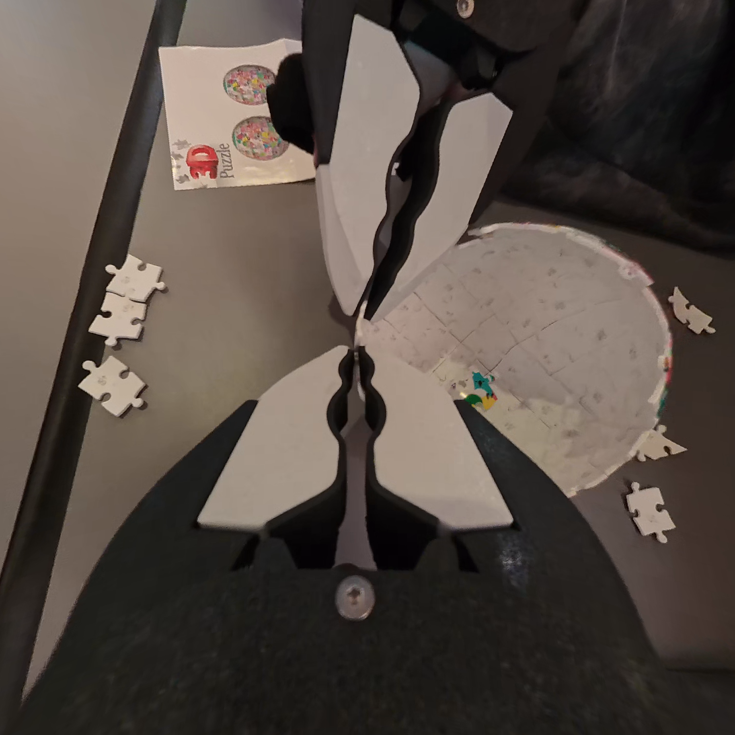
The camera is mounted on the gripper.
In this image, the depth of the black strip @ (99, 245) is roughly 22 cm.
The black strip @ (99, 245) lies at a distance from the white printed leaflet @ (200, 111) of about 14 cm.
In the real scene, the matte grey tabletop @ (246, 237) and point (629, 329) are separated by 23 cm, point to point.
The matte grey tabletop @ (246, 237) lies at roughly 24 cm from the camera.
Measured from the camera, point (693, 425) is 26 cm away.
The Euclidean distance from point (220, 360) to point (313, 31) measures 17 cm.
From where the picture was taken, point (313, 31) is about 10 cm away.
